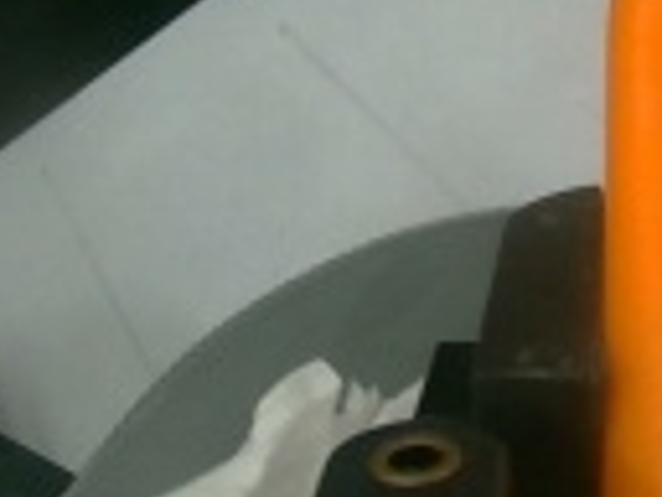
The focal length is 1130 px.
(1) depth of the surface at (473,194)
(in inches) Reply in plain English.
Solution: In camera coordinates, the surface at (473,194) has a depth of 11.8 inches.
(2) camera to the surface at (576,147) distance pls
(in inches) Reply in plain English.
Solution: Seen from the camera, the surface at (576,147) lies at a depth of 11.4 inches.
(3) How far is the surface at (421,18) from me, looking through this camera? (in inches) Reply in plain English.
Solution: The distance between the lens and the surface at (421,18) is 14.1 inches.
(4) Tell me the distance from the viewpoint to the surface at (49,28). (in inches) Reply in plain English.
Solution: The distance from the camera to the surface at (49,28) is 35.7 inches.
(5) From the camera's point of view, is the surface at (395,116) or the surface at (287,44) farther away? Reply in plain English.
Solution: Measured from the camera, the farther of the surface at (287,44) and the surface at (395,116) is the surface at (287,44).
